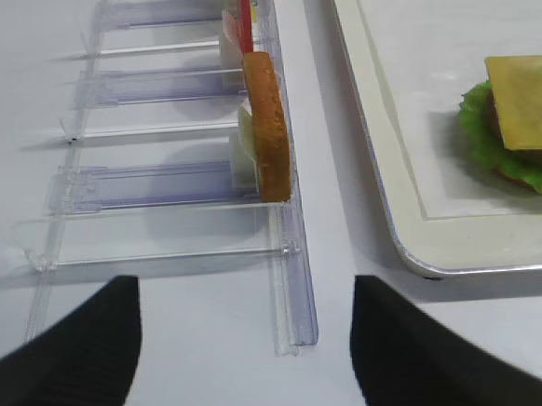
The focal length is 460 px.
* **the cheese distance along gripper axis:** 22.8 centimeters
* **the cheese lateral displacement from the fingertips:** Right 19.1 centimeters
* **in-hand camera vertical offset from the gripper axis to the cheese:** Up 3.5 centimeters
